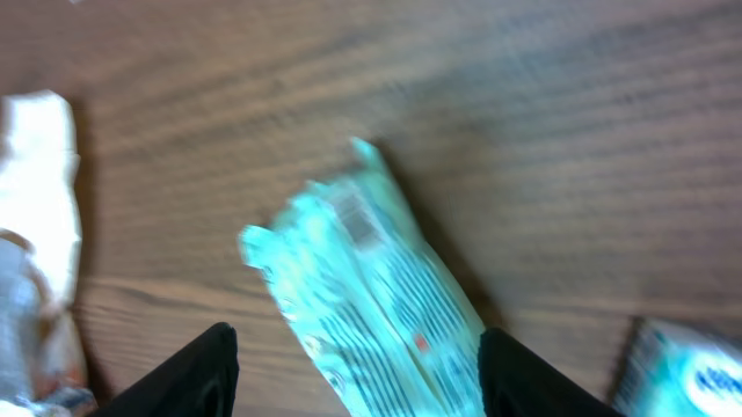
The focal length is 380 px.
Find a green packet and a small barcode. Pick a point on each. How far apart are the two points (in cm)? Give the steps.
Green packet: at (379, 314), depth ~ 14.5 cm
Small barcode: at (351, 210), depth ~ 14.7 cm
Gap in the image plane ~ 4.2 cm
Depth gap = 14.7 - 14.5 = 0.2 cm
Total distance = sqrt(gap in the image plane**2 + depth gap**2) = sqrt(4.2**2 + 0.2**2) = 4.2 cm
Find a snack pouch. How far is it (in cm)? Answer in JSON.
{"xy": [681, 381], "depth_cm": 14.5}
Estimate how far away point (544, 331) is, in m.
0.168
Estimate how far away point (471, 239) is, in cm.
16.8
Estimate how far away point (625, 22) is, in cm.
14.2
